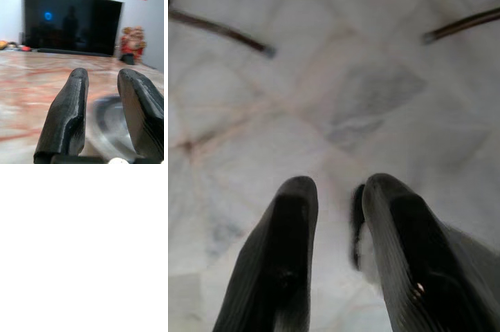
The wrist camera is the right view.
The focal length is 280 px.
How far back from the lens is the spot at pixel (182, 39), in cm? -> 77.1
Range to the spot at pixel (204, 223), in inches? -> 26.2
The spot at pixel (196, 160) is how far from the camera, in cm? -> 68.2
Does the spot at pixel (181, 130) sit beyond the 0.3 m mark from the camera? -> Yes.
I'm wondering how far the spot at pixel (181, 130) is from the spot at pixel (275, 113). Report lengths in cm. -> 26.1
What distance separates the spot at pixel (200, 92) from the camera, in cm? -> 72.6
